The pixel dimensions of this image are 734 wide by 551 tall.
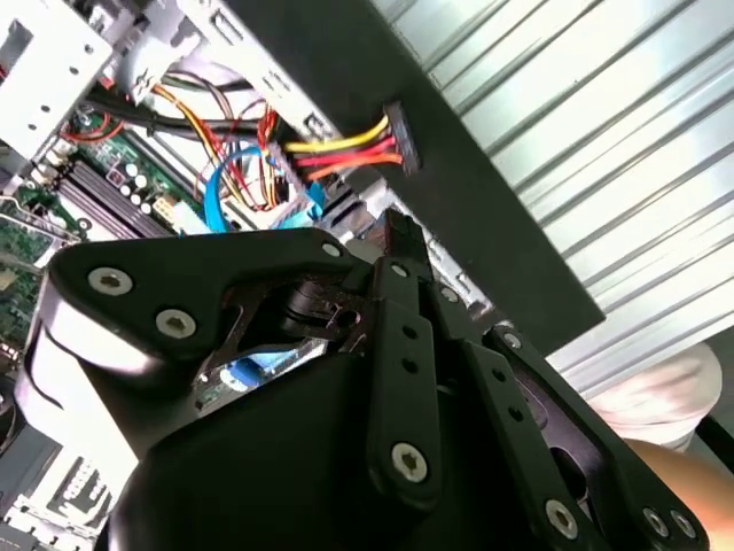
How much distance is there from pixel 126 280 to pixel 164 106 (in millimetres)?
260

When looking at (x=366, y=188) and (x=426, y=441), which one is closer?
(x=426, y=441)

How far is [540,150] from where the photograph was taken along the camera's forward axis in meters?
0.346

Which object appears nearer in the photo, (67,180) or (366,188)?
(366,188)

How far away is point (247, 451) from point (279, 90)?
0.134 metres

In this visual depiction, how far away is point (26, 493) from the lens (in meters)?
0.364

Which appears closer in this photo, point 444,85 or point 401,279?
point 401,279

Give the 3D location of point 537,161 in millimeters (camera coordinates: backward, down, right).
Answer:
(-351, -87, 133)

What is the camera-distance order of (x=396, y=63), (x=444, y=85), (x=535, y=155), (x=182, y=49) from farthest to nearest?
(x=535, y=155)
(x=444, y=85)
(x=182, y=49)
(x=396, y=63)

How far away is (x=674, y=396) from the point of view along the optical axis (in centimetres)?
58.1

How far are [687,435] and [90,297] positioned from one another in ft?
2.568

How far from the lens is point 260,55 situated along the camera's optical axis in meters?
0.155

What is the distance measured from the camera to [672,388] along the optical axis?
0.572m

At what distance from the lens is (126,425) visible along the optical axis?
6.6cm

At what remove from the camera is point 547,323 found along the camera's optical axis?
21.1cm

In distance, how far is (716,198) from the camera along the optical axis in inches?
14.37

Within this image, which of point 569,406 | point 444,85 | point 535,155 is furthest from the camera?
point 535,155

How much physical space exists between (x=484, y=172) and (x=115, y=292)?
0.139m

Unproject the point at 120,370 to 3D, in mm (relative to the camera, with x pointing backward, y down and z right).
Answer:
(-68, 15, -37)

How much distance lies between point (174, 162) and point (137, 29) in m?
0.106

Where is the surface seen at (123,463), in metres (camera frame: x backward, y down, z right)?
(-0.066, 0.028, -0.036)

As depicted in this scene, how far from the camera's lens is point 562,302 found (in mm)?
205

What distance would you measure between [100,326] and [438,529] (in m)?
0.057
